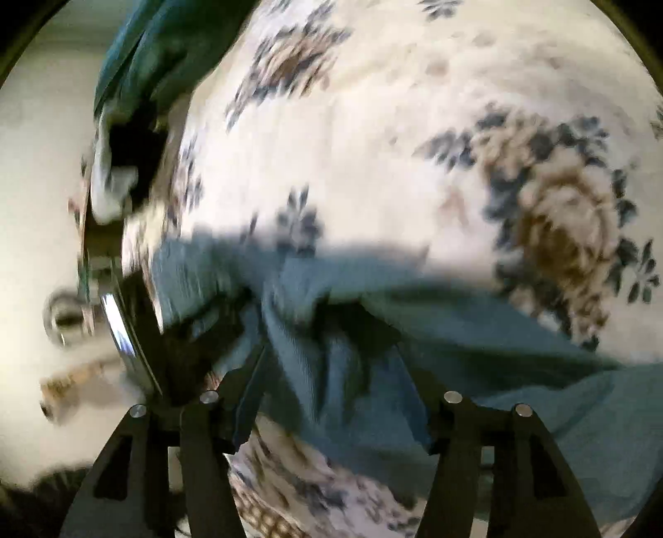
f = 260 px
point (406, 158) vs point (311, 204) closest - point (406, 158)
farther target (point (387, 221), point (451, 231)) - point (387, 221)
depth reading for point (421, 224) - 17.4cm
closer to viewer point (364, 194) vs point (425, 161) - point (425, 161)
